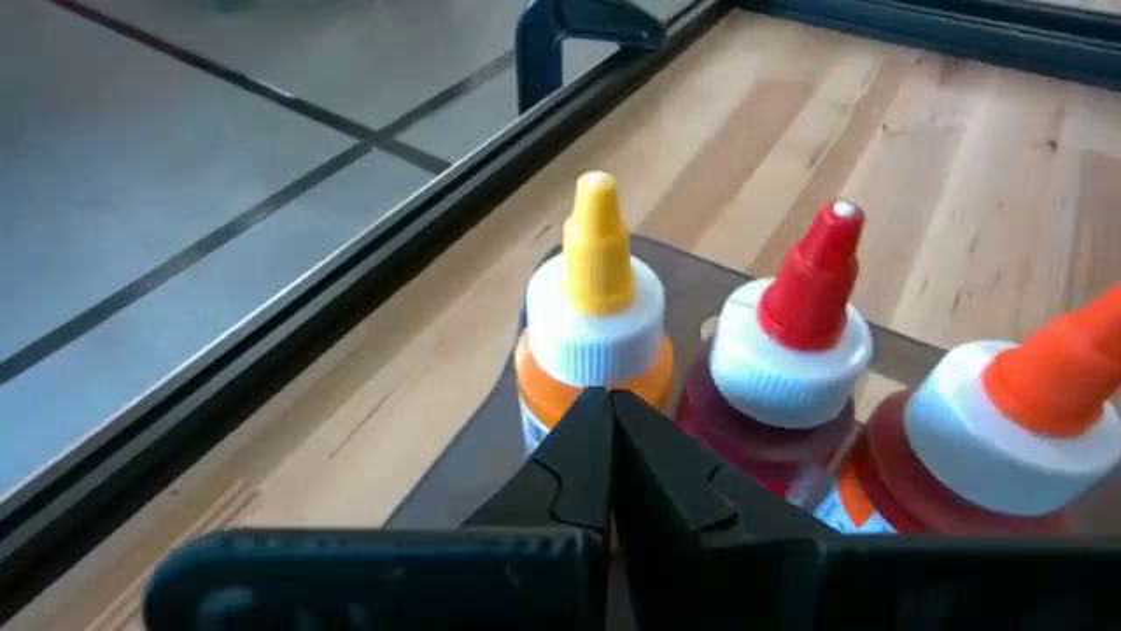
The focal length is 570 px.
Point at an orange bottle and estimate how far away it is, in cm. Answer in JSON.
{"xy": [592, 342], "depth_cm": 10.9}
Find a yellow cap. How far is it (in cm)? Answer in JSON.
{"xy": [598, 237], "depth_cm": 10.3}
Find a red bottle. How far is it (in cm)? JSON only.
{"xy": [764, 409], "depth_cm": 11.3}
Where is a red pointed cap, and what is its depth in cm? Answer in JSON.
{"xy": [803, 316], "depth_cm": 10.6}
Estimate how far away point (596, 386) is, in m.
0.12
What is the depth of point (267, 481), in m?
0.19
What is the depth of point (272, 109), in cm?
202.0
